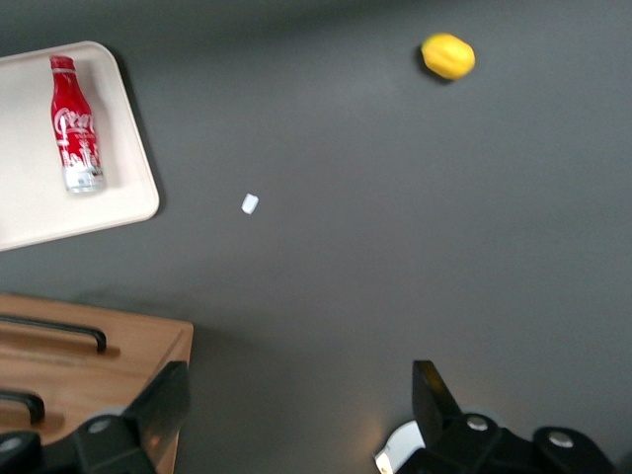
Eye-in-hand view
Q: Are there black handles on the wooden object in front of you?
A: Yes, there are.
Q: Given the point at (387, 383) and the point at (243, 178), return the one closer to the camera. Answer in a sentence.
A: The closer one is the point at (243, 178).
Q: Is the tray seen at (39, 212) in excess of 0.48 m from the lens? (yes/no)
A: Yes
Q: Estimate, in the real 3D scene, the distance from the tray seen at (39, 212) to the point at (351, 106). I need it in meters. Answer in a sentence.
A: They're about 0.533 m apart.
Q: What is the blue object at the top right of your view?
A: It's yellow, not blue, and looks like a lemon.
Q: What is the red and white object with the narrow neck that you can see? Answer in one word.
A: Bottle
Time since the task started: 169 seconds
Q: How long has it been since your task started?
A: It has been 169 seconds since the task started.
